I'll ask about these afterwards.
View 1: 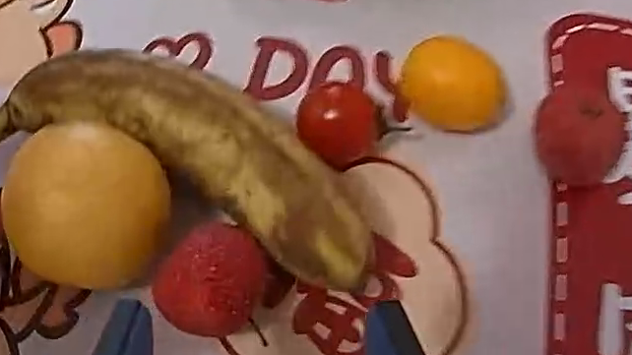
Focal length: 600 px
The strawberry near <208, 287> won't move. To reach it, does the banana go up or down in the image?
Down.
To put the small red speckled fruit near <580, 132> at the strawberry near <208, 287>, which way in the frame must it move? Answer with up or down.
Down.
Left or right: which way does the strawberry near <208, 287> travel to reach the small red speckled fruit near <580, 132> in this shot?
Right.
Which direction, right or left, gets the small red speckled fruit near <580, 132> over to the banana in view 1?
Left.
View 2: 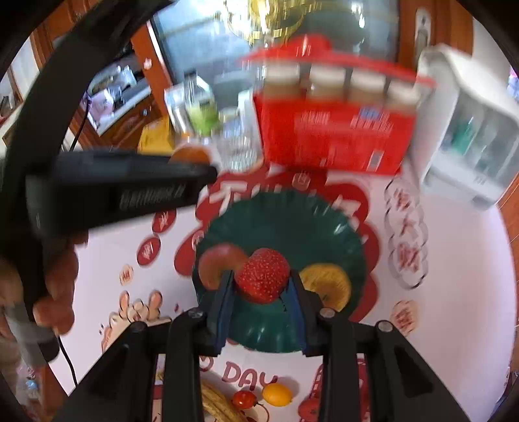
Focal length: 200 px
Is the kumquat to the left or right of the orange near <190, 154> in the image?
Right.
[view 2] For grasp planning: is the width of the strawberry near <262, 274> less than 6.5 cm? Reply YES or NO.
YES.
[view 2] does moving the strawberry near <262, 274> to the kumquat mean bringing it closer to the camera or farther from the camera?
Farther.
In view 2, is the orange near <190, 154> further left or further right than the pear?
Left.
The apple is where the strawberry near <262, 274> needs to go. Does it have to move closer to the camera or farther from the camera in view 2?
Farther.
